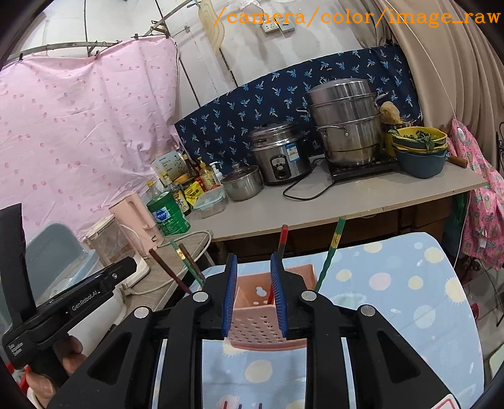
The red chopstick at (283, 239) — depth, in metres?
0.245m.
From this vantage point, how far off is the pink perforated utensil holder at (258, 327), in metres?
0.254m.
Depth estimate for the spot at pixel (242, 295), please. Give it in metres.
0.303m.
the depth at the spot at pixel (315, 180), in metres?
0.782m.
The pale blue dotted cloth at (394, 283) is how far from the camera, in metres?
0.289m.
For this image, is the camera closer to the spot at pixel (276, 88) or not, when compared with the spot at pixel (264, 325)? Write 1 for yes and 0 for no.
0
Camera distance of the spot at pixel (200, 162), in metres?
1.033m.
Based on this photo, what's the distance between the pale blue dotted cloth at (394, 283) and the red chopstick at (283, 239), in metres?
0.263m.
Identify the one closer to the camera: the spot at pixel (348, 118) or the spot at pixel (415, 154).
The spot at pixel (415, 154).
